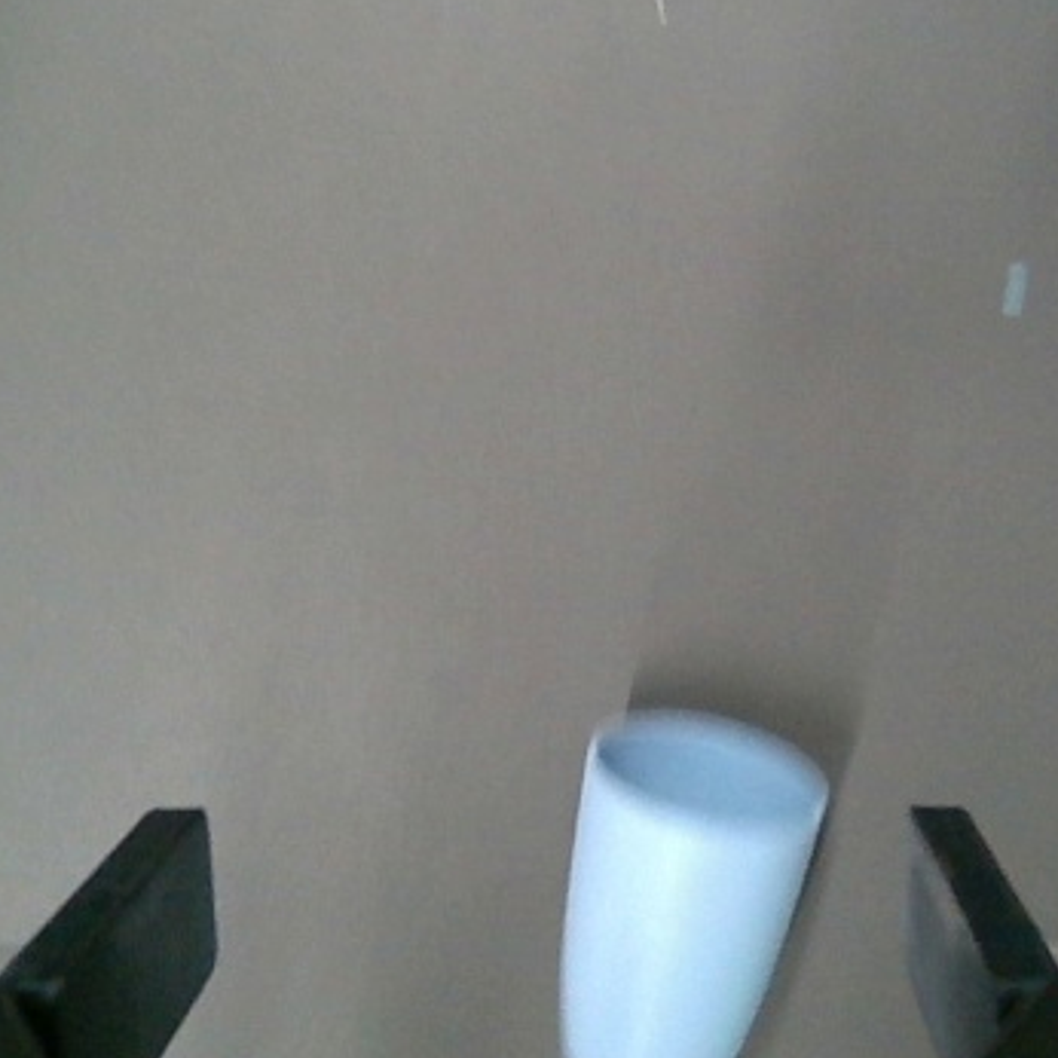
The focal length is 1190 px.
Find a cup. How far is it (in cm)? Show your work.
Location: (683, 952)
Opposite edges: (566, 887), (780, 950)
Size in the image = sqrt((780 - 566)^2 + (950 - 887)^2) = 223 px
Real size: about 7.0 cm
Depth = focal length * real size / size in the image = 1190 * 7.0 / 223 = 37.4 cm
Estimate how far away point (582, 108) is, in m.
0.413
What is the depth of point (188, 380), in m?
0.417
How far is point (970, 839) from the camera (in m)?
0.139
